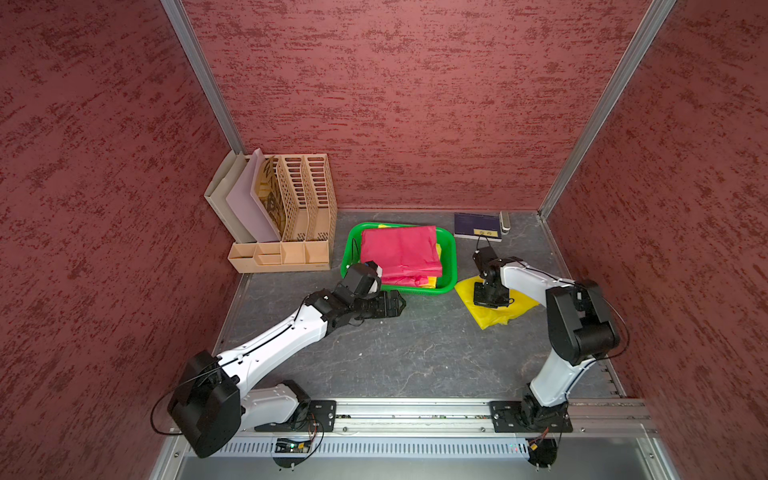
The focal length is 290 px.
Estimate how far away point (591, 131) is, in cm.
96.2
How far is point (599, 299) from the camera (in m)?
0.513
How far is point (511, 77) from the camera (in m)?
0.849
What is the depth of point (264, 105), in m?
0.917
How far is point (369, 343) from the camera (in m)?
0.880
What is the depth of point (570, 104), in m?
0.917
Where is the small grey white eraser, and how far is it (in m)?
(503, 230), 1.142 m
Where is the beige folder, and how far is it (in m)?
(216, 195), 0.855 m
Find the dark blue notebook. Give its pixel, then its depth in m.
(474, 227), 1.162 m
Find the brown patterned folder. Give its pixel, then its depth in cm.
(269, 190), 101.4 cm
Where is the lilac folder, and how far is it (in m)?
(244, 201), 0.919 m
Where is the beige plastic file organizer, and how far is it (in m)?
(306, 215), 1.180 m
